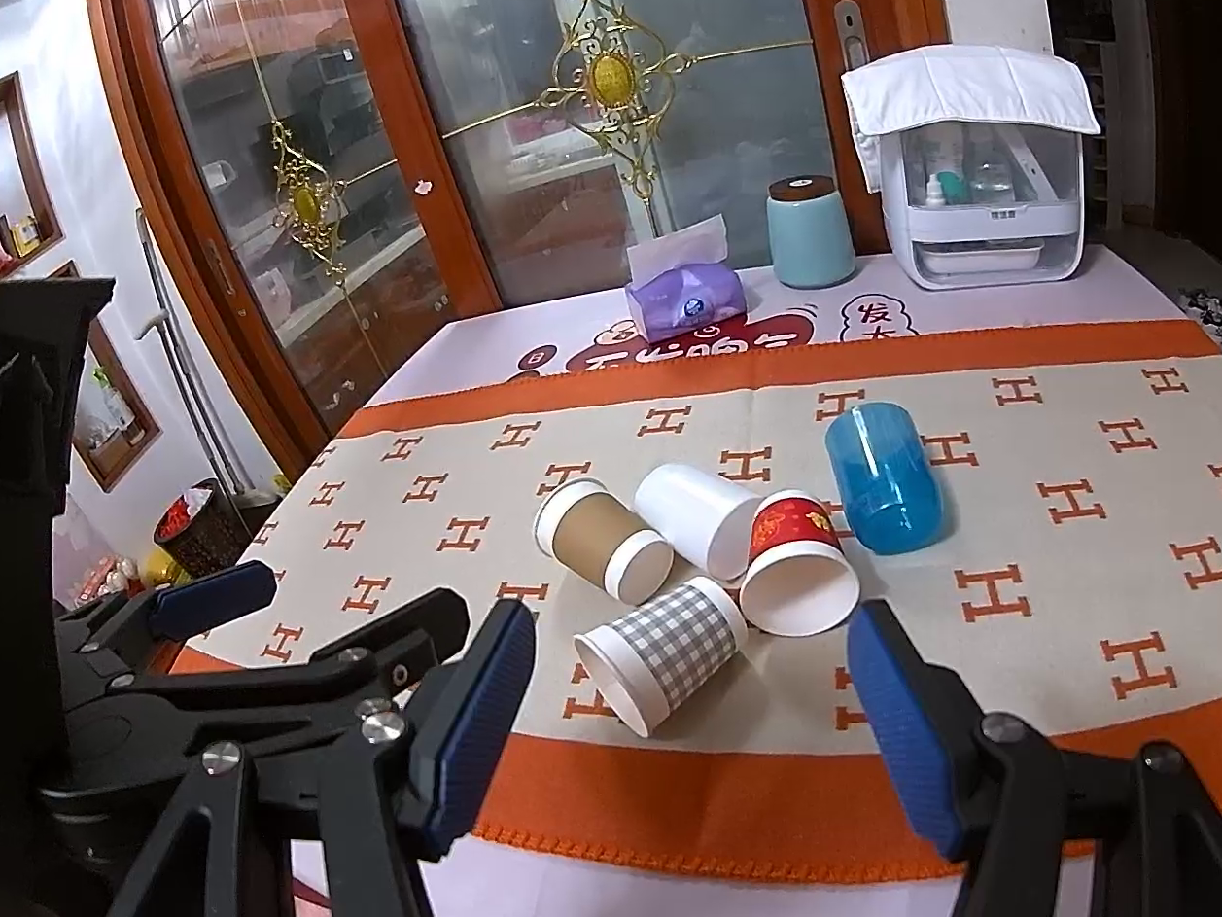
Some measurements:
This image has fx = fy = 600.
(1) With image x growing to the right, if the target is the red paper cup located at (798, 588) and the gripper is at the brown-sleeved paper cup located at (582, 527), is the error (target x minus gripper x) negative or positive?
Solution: positive
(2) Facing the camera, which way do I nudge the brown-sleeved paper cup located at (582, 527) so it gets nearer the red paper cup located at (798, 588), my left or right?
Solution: left
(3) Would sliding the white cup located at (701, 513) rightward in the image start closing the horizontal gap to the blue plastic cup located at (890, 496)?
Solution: yes
